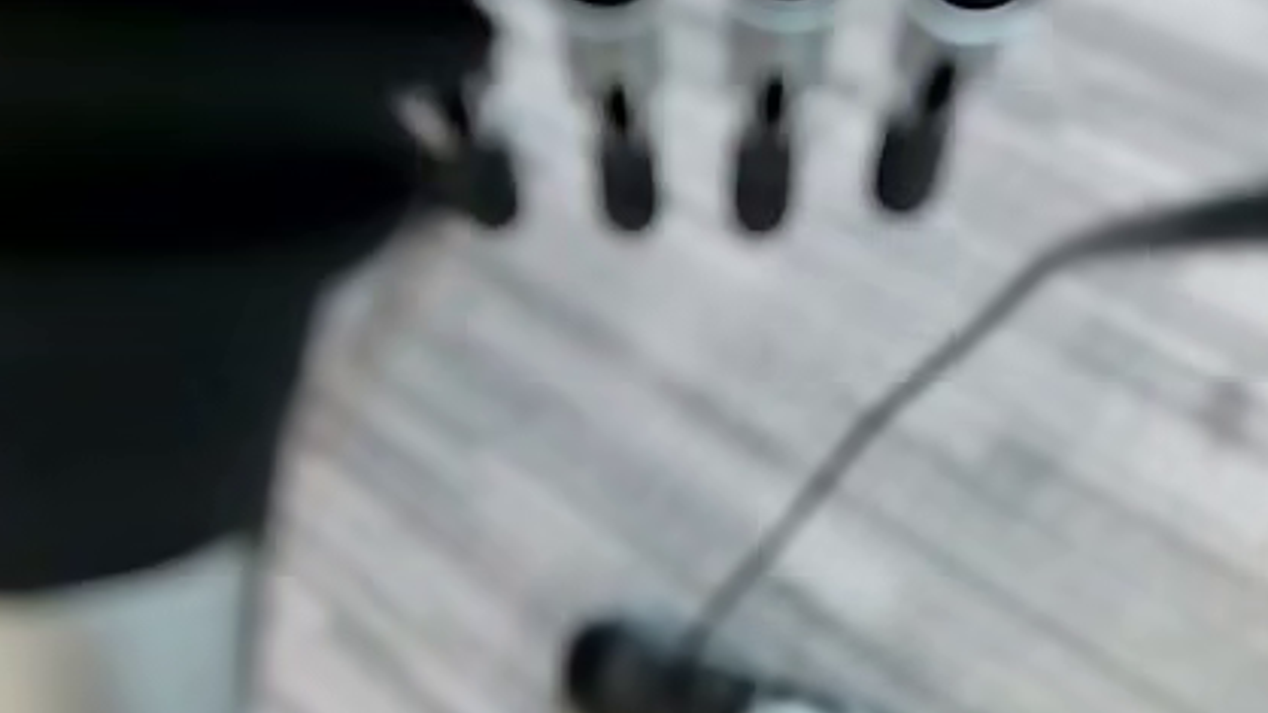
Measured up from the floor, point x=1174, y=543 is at 0.0 inches.
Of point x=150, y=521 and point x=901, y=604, point x=901, y=604 is lower.
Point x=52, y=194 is 20.8 inches above the floor.
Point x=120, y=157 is 20.9 inches above the floor.
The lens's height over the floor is 23.0 inches.
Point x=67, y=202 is 20.8 inches above the floor.
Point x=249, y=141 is 20.8 inches above the floor.
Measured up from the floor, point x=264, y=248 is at 20.5 inches.
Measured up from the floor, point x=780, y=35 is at 18.0 inches.
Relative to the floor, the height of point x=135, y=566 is 19.4 inches.
